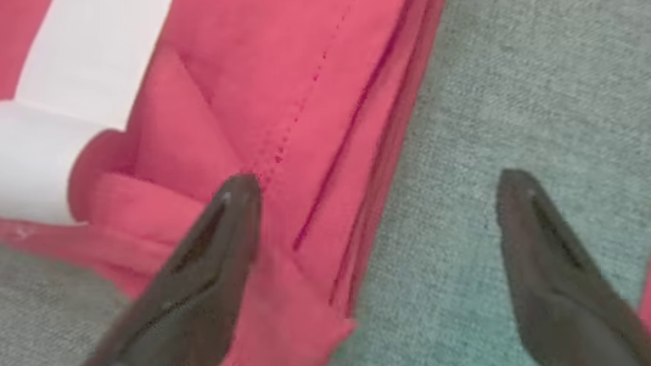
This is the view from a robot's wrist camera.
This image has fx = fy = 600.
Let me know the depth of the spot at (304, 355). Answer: Around 11.4 cm
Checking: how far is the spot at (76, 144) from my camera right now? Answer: Around 11.3 cm
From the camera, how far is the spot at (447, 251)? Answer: Around 13.2 cm
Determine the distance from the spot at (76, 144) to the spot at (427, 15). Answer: Around 7.9 cm
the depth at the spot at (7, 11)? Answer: Around 13.7 cm
